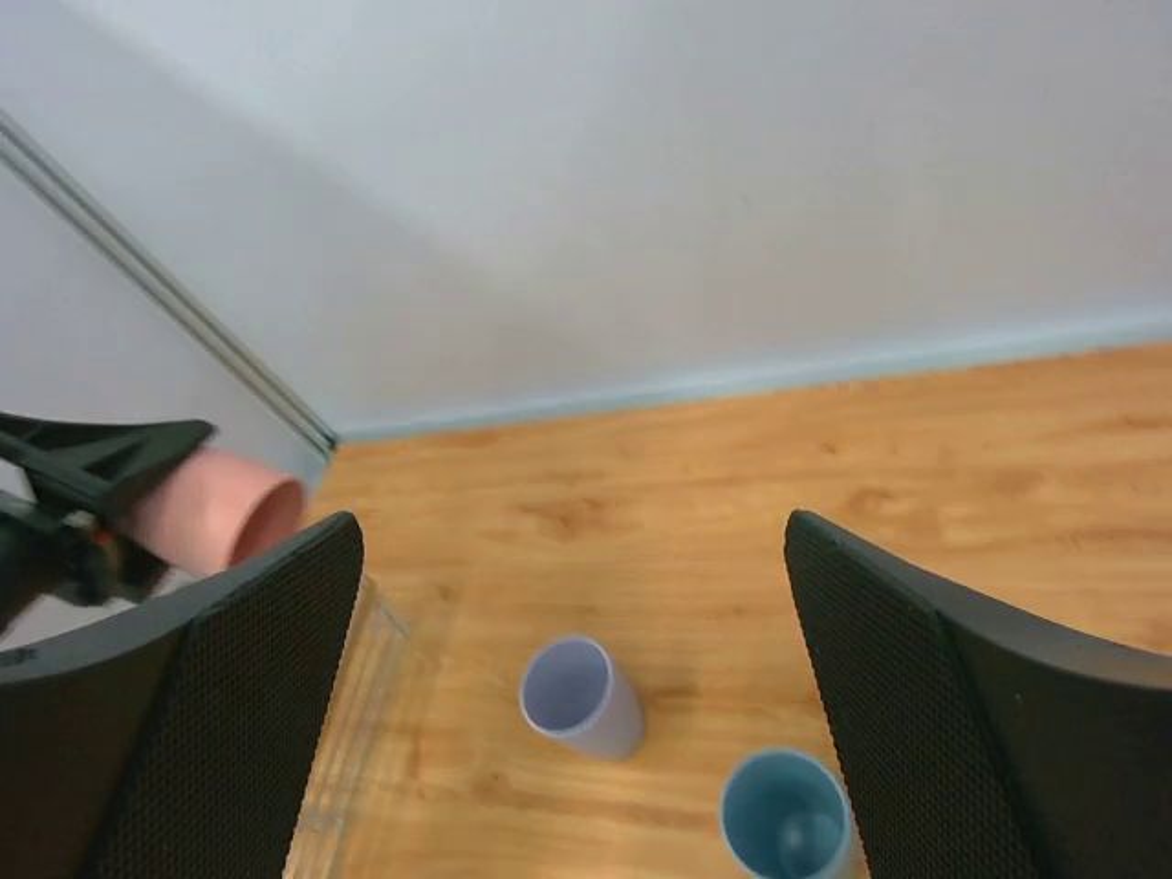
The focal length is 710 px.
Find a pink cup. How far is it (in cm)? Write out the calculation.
Pixel: (226, 508)
Edge pixels: (169, 561), (270, 469)
Size in the image = sqrt((270 - 169)^2 + (561 - 469)^2) = 137 px
True size: about 7.2 cm
Depth = focal length * true size / size in the image = 710 * 7.2 / 137 = 37.3 cm
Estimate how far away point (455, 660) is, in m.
0.729
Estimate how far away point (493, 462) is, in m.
0.892
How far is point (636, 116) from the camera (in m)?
0.598
